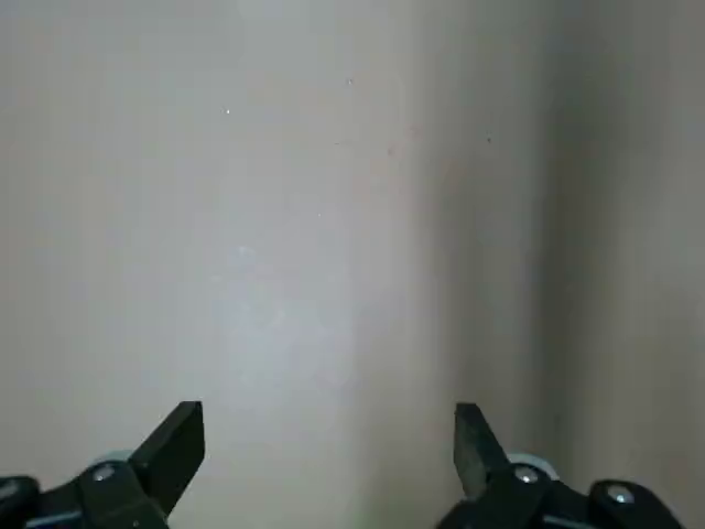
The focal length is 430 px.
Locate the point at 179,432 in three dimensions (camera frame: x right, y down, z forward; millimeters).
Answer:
(-50, 46, 122)

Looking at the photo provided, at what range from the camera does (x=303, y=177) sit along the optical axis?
556 mm

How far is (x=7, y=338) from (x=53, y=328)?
7.0cm

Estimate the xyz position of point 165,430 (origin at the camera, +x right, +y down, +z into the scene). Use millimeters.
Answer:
(-53, 45, 120)

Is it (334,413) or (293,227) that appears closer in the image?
(293,227)

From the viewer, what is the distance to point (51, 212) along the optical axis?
1.870 feet

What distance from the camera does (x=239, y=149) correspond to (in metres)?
0.552

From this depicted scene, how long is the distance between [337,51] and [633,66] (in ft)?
1.203

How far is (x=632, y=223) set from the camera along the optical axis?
0.552 m

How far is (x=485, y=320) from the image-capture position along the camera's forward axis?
57.7cm

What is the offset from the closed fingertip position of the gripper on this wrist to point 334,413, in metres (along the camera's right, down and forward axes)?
(-0.020, 0.152, 0.448)

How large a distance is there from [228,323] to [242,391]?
3.97 inches

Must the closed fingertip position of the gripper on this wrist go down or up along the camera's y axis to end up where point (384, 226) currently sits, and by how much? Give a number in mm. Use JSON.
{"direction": "up", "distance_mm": 109}

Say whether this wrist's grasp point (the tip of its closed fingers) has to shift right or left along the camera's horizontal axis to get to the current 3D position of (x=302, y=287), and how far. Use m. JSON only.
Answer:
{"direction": "left", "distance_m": 0.062}

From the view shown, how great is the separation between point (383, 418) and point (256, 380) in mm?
187

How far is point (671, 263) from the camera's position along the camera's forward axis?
0.559m

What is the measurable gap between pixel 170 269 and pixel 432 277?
0.354 metres

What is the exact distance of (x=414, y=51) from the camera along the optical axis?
527 millimetres

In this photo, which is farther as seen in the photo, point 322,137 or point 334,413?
point 334,413

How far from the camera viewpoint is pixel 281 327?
58.7 centimetres

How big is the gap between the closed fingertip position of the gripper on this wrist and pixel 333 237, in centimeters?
42.1

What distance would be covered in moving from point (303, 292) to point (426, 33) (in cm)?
36.3

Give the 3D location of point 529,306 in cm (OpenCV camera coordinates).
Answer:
(23.5, 4.9, 57.3)

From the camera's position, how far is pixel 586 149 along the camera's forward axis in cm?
54.0

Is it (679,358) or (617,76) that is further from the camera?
(679,358)
